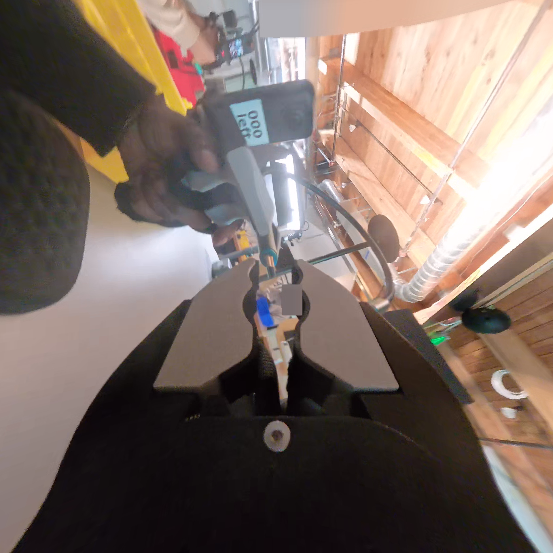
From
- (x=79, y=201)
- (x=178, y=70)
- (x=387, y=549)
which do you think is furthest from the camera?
(x=178, y=70)

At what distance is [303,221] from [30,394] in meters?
0.872

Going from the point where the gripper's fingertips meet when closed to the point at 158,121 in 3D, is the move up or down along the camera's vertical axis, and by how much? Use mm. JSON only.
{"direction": "up", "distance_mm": 107}

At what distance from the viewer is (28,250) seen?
151 mm

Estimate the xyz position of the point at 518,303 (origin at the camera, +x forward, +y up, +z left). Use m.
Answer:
(2.555, -0.300, -2.665)

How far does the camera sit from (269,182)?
86.2 cm

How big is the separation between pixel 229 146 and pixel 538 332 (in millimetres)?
3686

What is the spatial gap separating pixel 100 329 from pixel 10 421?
0.092 meters

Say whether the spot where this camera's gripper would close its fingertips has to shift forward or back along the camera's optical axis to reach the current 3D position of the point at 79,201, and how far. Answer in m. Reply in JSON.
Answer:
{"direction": "forward", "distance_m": 0.064}

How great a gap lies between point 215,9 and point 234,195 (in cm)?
587.1

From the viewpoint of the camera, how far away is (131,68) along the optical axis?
16.6cm

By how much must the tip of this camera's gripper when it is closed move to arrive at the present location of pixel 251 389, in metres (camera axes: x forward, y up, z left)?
(-0.067, -0.046, 0.008)

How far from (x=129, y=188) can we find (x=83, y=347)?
0.137m

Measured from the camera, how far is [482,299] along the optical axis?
7.838ft

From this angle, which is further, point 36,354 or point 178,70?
point 178,70

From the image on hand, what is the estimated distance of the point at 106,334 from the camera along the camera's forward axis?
0.222 meters

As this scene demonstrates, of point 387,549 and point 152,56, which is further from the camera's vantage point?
point 152,56

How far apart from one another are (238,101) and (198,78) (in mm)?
1539

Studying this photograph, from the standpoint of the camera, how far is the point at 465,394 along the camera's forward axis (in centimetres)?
61.2

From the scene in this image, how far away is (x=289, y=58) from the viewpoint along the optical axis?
186.48 inches

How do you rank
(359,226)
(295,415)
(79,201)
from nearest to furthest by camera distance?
(295,415) → (79,201) → (359,226)

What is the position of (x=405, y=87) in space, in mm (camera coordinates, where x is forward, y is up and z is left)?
(3118, 2537, -1728)

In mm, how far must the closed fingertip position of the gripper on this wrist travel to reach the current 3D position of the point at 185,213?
94

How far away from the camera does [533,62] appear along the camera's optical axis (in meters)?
1.855

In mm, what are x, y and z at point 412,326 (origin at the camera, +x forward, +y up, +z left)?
(719, -155, -420)

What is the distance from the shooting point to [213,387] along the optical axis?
6.4cm

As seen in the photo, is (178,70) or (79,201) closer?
(79,201)
